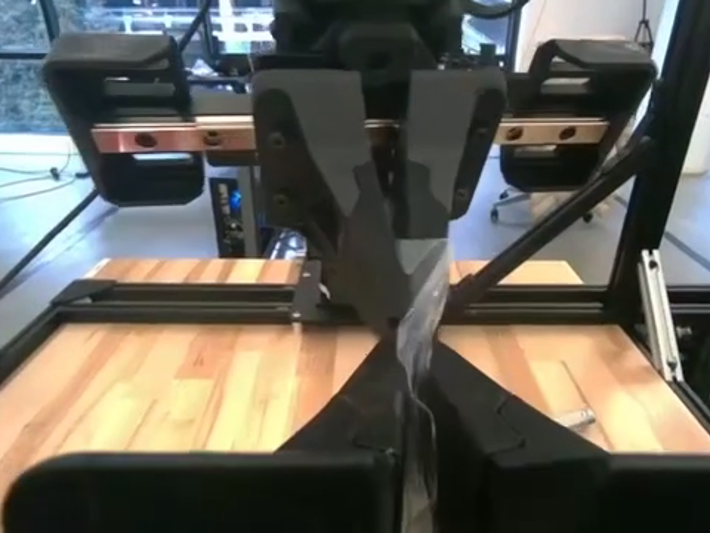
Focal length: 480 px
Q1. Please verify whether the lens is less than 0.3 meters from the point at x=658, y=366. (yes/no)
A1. no

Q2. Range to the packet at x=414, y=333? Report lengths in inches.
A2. I'd say 4.0 inches.

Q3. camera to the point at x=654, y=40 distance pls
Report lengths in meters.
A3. The point at x=654, y=40 sits about 3.761 meters away.

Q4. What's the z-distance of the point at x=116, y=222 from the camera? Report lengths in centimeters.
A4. Around 327.3 centimeters.

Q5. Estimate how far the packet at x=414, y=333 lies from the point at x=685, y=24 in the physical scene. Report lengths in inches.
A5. It comes to 21.1 inches.

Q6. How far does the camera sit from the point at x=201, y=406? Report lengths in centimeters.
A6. Close to 49.1 centimeters.

